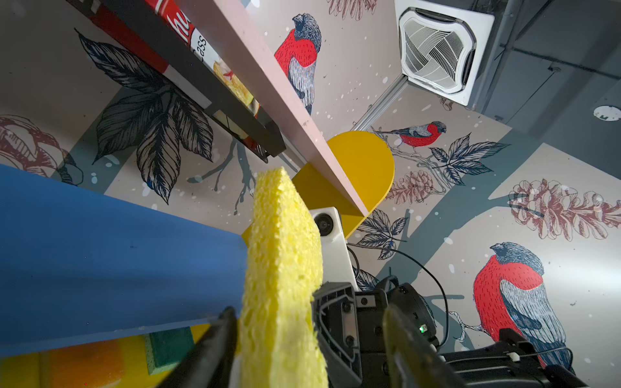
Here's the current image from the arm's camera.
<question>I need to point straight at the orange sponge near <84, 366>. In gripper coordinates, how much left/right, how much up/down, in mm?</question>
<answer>Left: 263 millimeters and down: 202 millimeters</answer>
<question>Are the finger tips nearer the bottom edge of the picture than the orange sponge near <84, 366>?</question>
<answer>No</answer>
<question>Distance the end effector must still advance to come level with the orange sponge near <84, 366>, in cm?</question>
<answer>8.4 centimeters</answer>
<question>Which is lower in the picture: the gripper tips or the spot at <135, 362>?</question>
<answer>The spot at <135, 362></answer>
